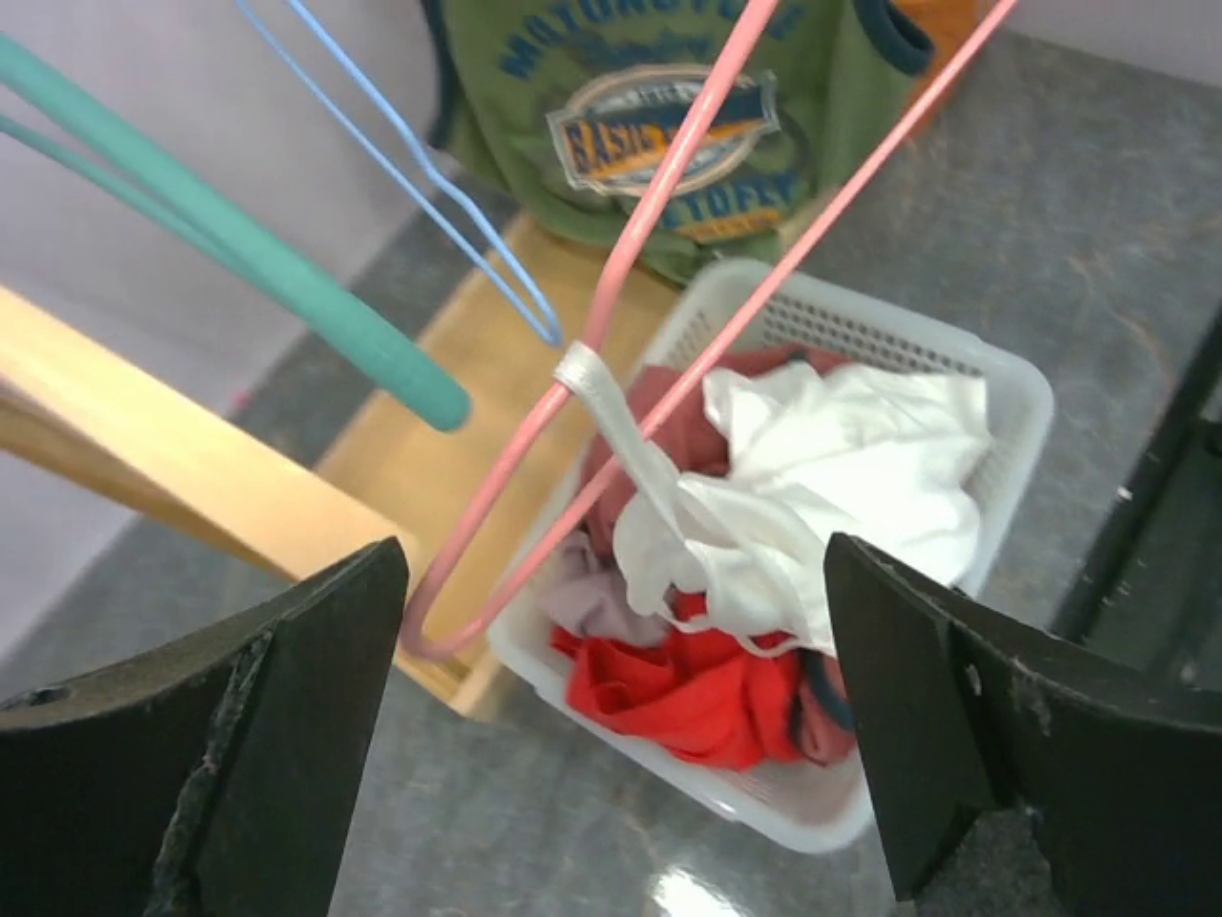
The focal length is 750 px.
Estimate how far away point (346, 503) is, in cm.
19.9
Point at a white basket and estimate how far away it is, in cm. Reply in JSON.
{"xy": [812, 810], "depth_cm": 42.4}
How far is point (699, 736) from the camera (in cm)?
42.3
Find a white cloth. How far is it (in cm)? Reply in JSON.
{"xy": [867, 453], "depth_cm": 45.7}
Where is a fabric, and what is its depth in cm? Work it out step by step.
Pixel: (715, 702)
Edges: (568, 696), (791, 701)
Apparent span = sqrt((791 - 568)^2 + (701 - 696)^2) = 223 px
Physical span ≈ 13.4 cm
Depth = focal length * physical span / apparent span = 750 * 13.4 / 223 = 45.1 cm
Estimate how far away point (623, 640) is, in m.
0.462
